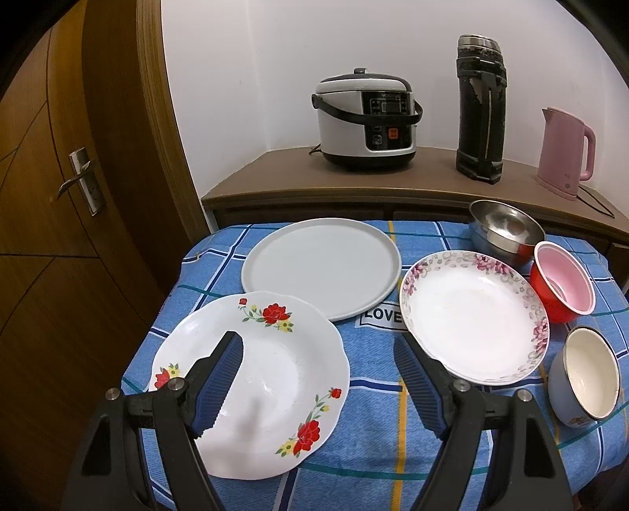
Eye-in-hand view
**Question:** For this image, determine the depth of the white red-flowered plate at column 252, row 366.
**Answer:** ~8 inches.

**Question:** The blue checked tabletop at column 377, row 444 — depth?
**Answer:** ~6 inches.

**Question:** What distance is the point at column 339, row 246 from the camera at?
**Answer:** ~13 inches.

**Question:** Would you say the point at column 153, row 190 or the point at column 301, row 368 is farther from the camera?
**Answer:** The point at column 153, row 190.

**Question:** I'd like the distance from the camera to the point at column 425, row 86.
**Answer:** ~20 inches.

